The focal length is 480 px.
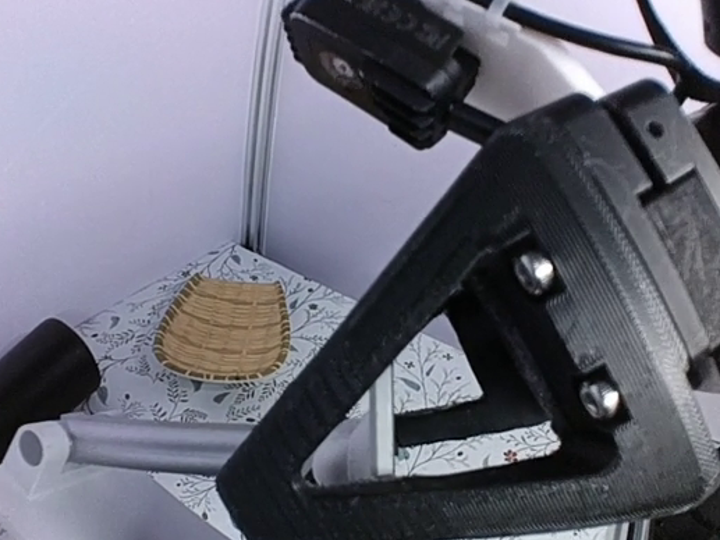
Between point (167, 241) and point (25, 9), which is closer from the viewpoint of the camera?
point (25, 9)

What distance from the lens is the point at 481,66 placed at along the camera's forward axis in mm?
113

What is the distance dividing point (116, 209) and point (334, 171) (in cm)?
32.8

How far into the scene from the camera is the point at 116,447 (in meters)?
0.102

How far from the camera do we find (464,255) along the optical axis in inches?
2.51

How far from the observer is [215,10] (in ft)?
1.868

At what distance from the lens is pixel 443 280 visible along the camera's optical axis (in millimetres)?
65

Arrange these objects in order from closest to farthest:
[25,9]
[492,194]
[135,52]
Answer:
1. [492,194]
2. [25,9]
3. [135,52]

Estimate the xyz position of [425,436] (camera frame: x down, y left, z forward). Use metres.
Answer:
(0.052, -0.020, 0.141)

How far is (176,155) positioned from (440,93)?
599 millimetres

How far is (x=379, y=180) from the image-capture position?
68.4 centimetres

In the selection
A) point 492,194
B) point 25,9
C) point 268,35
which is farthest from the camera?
point 268,35

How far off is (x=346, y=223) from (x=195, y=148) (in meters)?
0.260

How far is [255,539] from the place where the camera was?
72 millimetres

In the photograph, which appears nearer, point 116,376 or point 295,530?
point 295,530

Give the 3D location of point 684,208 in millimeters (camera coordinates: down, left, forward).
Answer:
(-10, -49, 61)

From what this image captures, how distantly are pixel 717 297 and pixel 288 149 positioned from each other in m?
0.739

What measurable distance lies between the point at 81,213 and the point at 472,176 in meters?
0.588

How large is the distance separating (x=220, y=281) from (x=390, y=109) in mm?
586

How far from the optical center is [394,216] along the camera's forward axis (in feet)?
2.280

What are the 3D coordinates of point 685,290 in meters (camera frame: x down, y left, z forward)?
(0.003, -0.047, 0.058)

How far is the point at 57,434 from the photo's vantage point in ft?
0.325

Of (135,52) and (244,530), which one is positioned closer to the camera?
(244,530)
